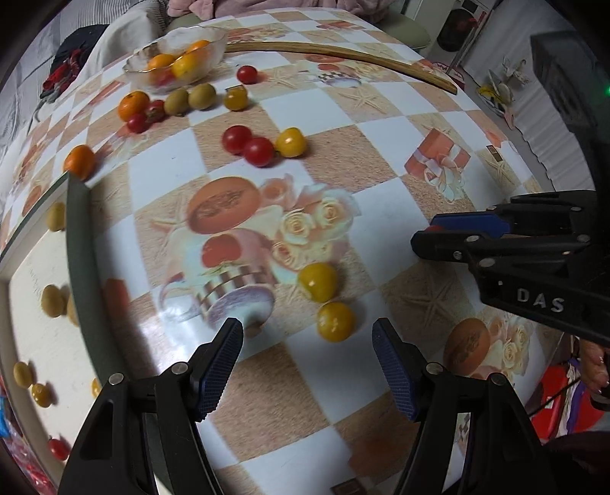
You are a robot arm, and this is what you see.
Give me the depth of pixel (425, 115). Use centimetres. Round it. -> 20 centimetres
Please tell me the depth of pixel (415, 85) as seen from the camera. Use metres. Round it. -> 0.22 metres
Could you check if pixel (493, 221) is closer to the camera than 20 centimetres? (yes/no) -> yes
